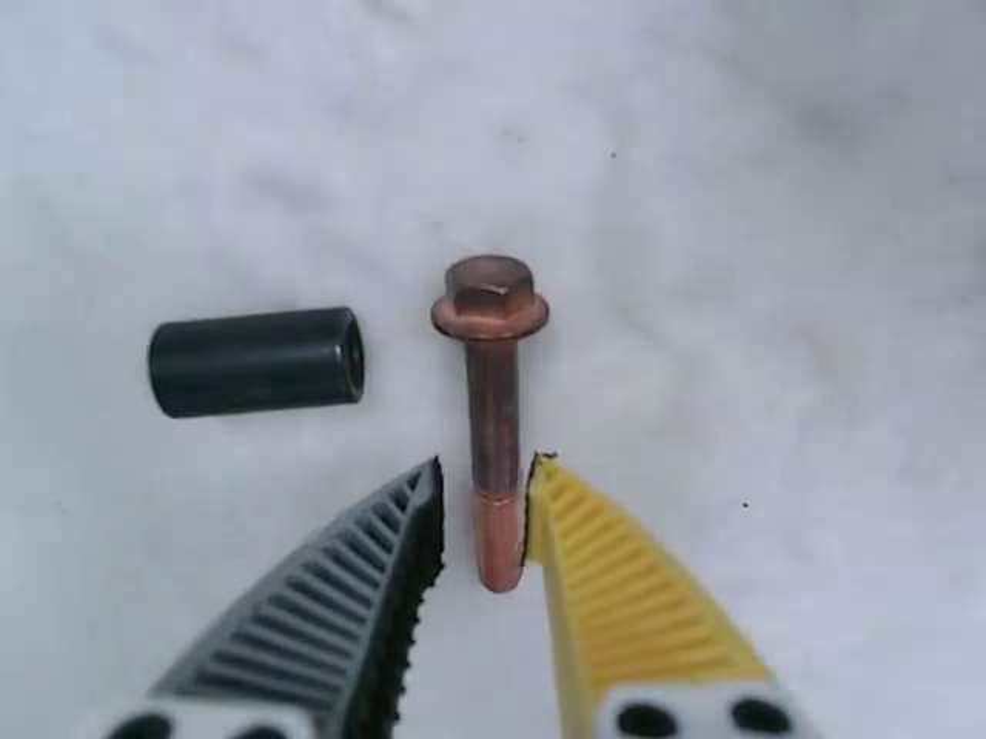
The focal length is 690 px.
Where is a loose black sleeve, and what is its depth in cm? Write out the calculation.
Location: (253, 362)
Edges: (148, 372), (364, 353)
Size in pixels = √((364 − 148)² + (372 − 353)²) = 217 px
Physical size ≈ 3.8 cm
Depth = focal length × physical size ÷ size in pixels = 690 × 3.8 ÷ 217 = 12.1 cm
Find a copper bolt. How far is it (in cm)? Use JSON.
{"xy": [493, 417], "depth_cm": 12.7}
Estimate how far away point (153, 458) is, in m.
0.149
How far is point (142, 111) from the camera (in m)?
0.122
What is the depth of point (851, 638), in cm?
16.5
